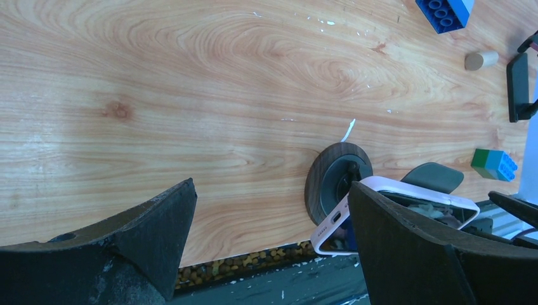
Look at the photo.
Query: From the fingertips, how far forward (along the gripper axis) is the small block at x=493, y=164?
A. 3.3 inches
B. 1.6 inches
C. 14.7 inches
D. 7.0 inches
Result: D.
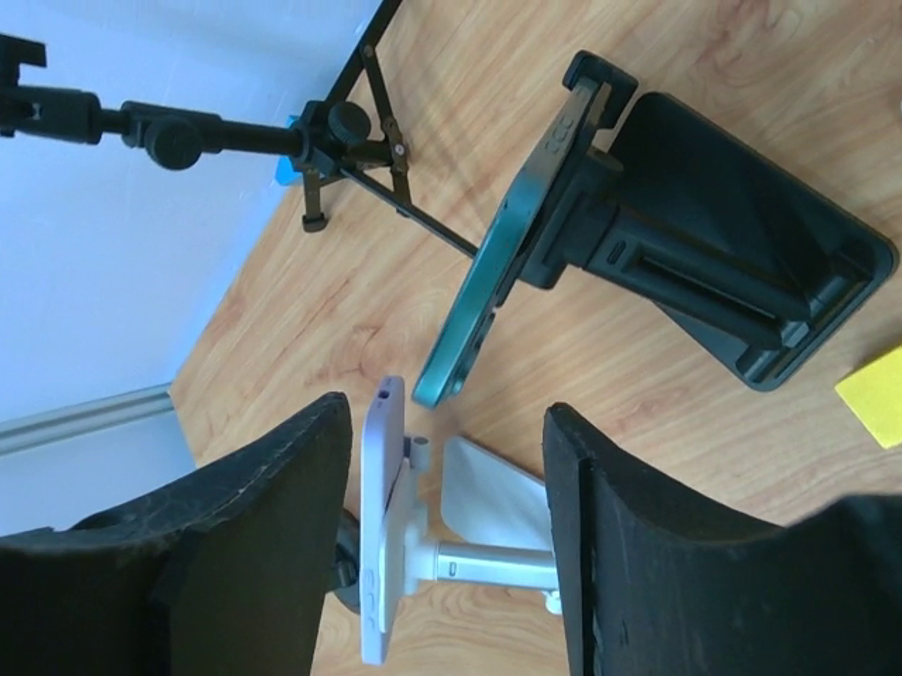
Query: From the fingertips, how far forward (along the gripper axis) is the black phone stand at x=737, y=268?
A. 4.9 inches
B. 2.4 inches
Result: B.
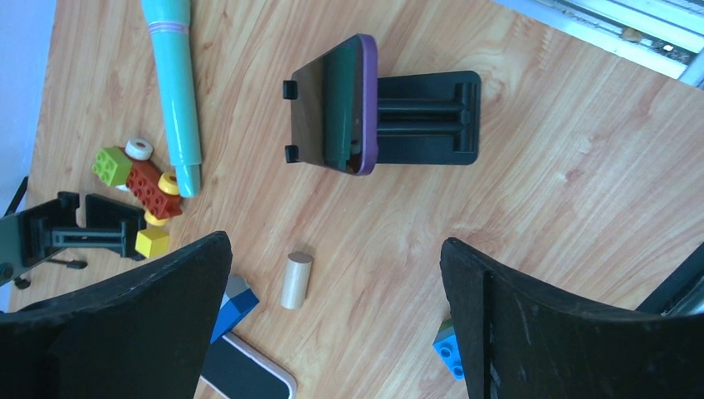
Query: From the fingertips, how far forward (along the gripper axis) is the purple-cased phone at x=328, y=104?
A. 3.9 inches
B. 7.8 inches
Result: A.
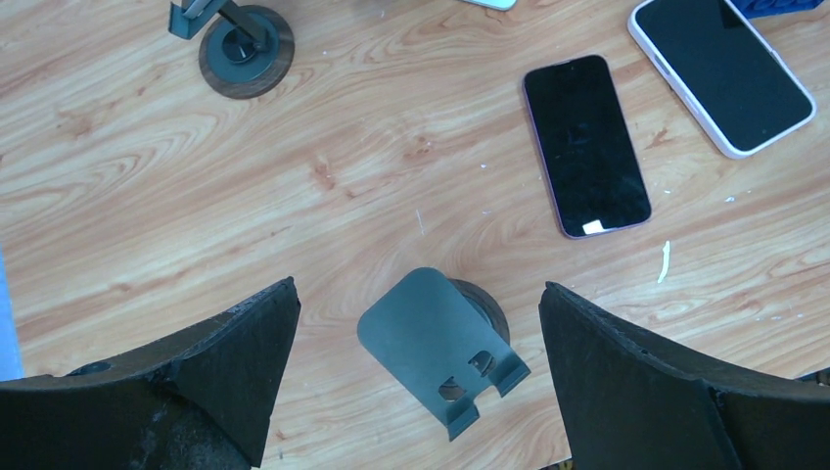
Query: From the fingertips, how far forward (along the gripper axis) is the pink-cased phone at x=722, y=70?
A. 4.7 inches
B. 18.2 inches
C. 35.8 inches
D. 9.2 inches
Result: D.
